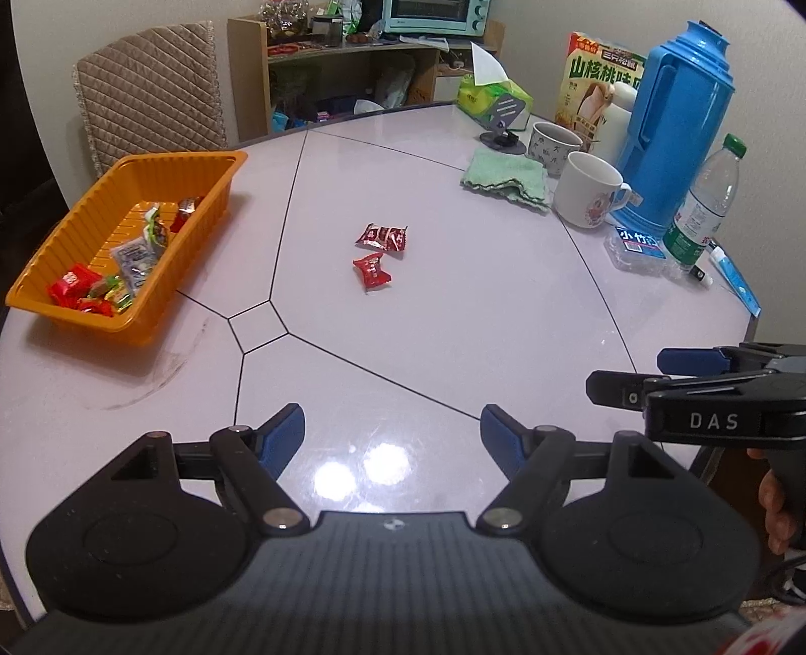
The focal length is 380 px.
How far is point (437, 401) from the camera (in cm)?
29.8
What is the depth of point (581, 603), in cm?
3.7
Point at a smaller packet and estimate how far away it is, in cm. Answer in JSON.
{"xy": [372, 272], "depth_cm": 35.5}
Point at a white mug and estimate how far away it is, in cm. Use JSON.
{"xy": [587, 189], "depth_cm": 41.1}
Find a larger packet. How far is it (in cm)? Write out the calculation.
Location: (382, 237)
Endpoints: (361, 235), (406, 240)
Span in pixels = √((406 − 361)² + (240 − 235)²) = 45 px
Actual span ≈ 5.0 cm
Depth = focal length × actual span ÷ span in pixels = 380 × 5.0 ÷ 45 = 42.2 cm
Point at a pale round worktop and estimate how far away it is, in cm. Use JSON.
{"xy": [454, 313], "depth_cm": 35.6}
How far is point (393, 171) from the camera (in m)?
0.510
